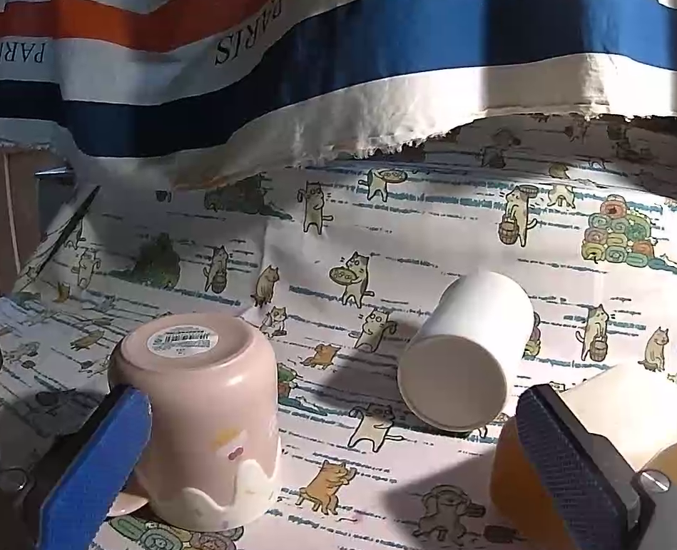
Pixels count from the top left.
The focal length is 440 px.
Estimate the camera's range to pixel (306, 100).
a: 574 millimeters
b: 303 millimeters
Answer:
b
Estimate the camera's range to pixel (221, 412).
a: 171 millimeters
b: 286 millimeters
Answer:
a
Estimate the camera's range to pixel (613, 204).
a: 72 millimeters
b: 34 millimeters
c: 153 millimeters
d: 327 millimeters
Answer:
d
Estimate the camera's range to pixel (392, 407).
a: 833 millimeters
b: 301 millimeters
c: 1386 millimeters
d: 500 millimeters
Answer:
b
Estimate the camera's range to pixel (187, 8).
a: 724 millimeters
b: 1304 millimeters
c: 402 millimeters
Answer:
c
